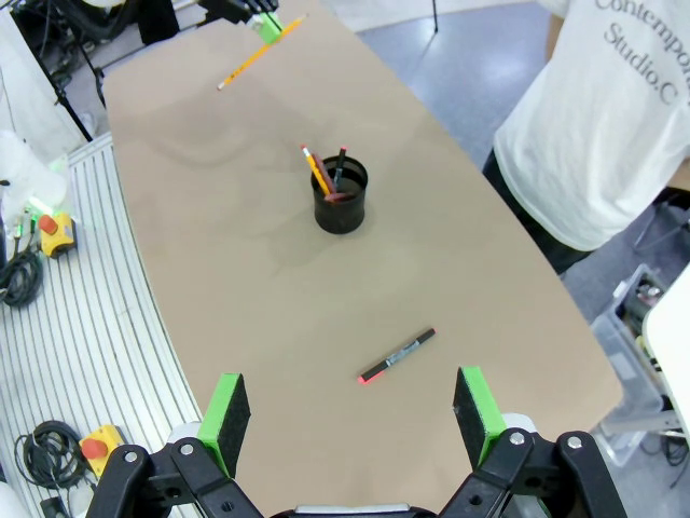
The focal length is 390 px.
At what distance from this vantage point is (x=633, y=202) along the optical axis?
1.836ft

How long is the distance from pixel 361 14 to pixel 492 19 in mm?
975

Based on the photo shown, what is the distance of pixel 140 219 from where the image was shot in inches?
25.06

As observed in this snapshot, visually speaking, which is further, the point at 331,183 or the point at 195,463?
the point at 331,183

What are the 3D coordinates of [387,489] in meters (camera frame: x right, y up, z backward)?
(0.059, -0.307, -0.484)

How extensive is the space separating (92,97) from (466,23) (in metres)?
2.609

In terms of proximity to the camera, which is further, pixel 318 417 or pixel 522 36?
pixel 522 36

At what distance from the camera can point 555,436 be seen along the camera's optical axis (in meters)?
0.502

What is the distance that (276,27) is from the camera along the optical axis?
40.7 centimetres

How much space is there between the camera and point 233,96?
0.742 meters

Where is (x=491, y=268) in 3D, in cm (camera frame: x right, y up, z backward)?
(23.6, 0.1, -60.4)

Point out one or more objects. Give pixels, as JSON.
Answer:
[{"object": "black mesh cup", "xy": [341, 204]}]

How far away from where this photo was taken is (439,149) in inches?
27.16

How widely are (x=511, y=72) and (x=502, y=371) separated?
88.73 inches

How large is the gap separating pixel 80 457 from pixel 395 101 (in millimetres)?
954

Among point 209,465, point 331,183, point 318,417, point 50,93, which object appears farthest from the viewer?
point 50,93

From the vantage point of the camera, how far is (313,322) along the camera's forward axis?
1.881 feet

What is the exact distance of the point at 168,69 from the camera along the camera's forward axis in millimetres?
783
